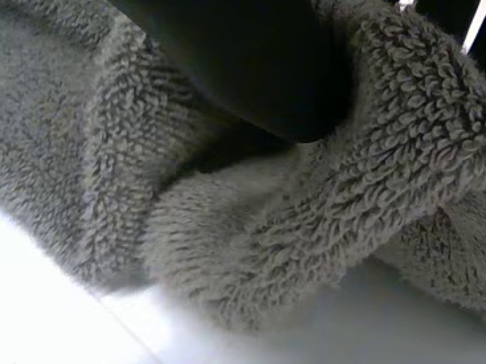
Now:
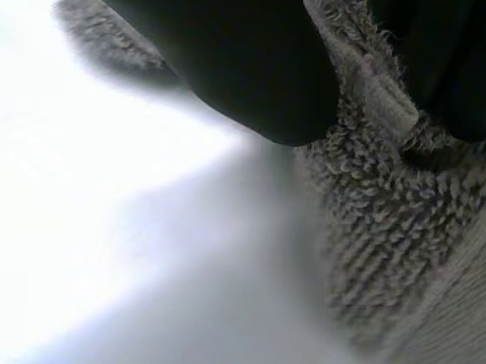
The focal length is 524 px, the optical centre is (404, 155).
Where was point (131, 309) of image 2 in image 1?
out of view
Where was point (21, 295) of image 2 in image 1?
out of view
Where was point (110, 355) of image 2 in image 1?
out of view
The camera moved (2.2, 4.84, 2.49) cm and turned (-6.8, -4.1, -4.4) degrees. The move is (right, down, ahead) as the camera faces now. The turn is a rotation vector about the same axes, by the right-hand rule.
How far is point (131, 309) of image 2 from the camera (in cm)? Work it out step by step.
Match in image 1: out of view, so can't triangulate
Estimated depth: about 12.6 cm
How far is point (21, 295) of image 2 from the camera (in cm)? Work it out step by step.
Match in image 1: out of view, so can't triangulate
Estimated depth: about 12.0 cm
